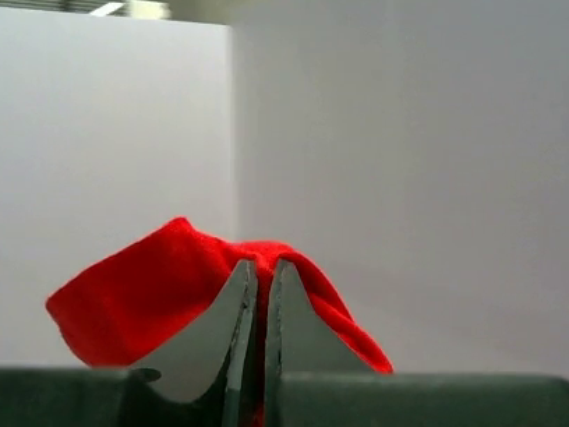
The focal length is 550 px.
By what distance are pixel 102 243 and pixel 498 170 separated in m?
0.600

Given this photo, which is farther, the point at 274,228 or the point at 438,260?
the point at 274,228

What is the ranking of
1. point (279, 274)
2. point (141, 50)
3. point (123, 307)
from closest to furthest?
1. point (279, 274)
2. point (123, 307)
3. point (141, 50)

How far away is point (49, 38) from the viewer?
80.2cm

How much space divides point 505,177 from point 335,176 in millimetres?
259

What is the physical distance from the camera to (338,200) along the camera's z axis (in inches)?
29.43

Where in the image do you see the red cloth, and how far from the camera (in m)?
[133, 295], 0.153 m

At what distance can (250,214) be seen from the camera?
3.063 feet

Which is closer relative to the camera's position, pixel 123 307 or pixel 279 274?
pixel 279 274

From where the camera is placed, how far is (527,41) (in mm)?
512

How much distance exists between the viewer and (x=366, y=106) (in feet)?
2.268

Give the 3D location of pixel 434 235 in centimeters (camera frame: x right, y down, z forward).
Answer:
(17.0, 2.4, 61.6)

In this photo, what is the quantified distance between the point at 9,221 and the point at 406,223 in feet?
1.844

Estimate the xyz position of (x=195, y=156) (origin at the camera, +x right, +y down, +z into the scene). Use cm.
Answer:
(-15.0, -9.6, 93.2)

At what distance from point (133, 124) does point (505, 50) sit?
0.573 m

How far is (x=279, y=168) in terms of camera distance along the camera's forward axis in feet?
2.802

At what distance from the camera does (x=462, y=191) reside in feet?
1.910

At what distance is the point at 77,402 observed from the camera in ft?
0.107
